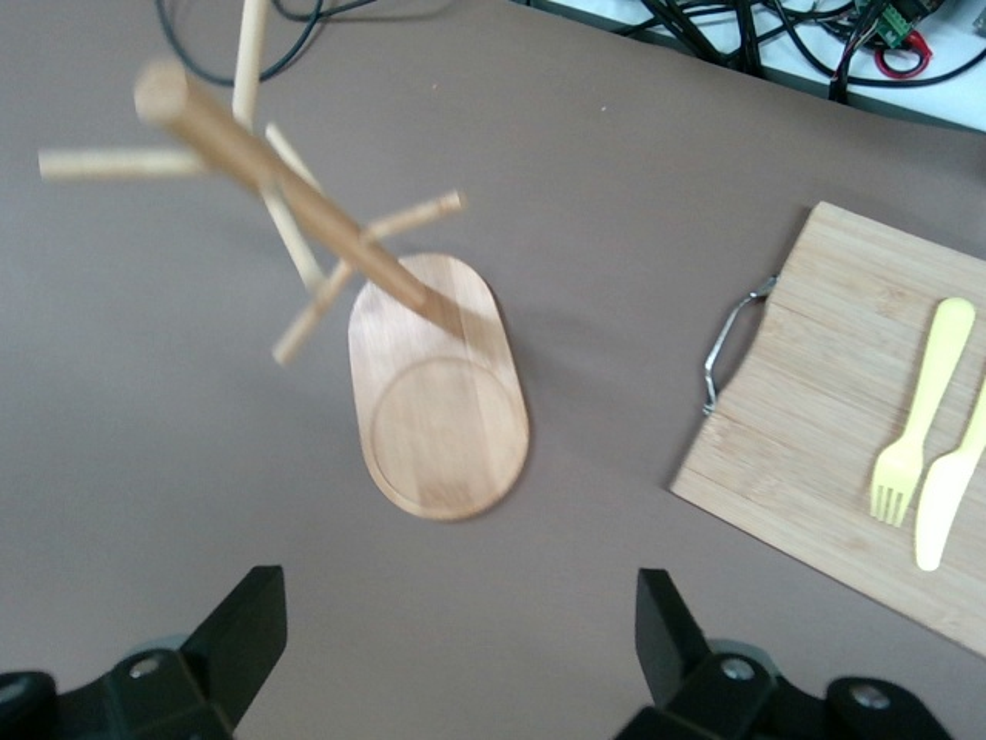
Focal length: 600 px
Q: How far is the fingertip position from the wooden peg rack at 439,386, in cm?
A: 32.4
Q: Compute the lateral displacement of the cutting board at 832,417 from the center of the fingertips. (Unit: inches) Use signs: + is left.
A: -9.5
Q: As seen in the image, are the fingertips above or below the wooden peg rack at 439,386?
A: Below
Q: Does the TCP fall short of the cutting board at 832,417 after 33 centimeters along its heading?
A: Nope
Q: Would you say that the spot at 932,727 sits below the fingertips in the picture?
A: Yep
